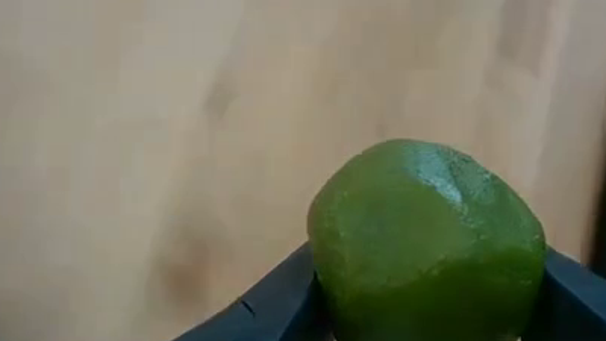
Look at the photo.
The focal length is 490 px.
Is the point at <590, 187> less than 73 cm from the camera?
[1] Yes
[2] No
[1] Yes
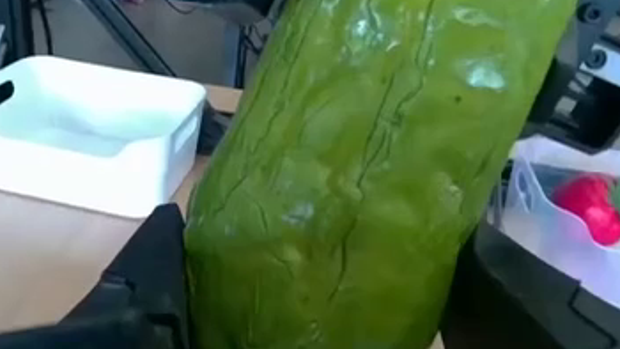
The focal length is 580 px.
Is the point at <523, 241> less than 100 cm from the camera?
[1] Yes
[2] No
[1] Yes
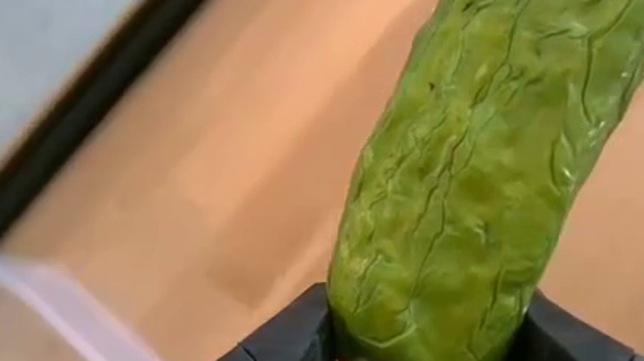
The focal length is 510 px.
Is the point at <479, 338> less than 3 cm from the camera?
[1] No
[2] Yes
[1] No
